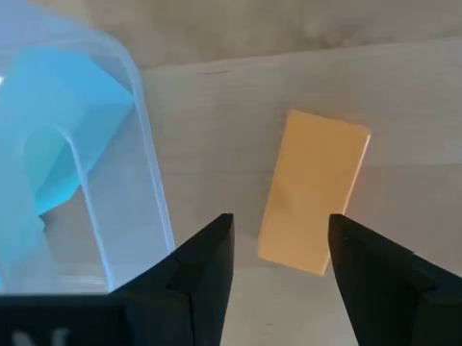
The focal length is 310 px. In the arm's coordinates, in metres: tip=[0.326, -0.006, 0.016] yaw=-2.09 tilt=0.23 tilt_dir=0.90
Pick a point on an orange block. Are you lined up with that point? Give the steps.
Orange block: pixel (314, 190)
Where the gripper would land: (291, 206)
Gap right in the image ≈ 0.009 m
Gap up in the image ≈ 0.007 m
Image right, in the arm's axes = (cos(yaw), sin(yaw)) = (cos(-2.09), sin(-2.09)) = (-0.496, -0.868)
Image up, in the arm's axes = (-sin(yaw), cos(yaw)) = (0.868, -0.496)
Move = gap right · image right + gap up · image up = 0.009 · (-0.496, -0.868) + 0.007 · (0.868, -0.496) = (0.002, -0.011) m
New position = tip + move = (0.326, -0.006) + (0.002, -0.011) = (0.328, -0.017) m
Distance to move = √(0.002² + (-0.011)²) = 0.011 m
Lined up (within 0.02 m)? 0.011 < 0.02, so yes
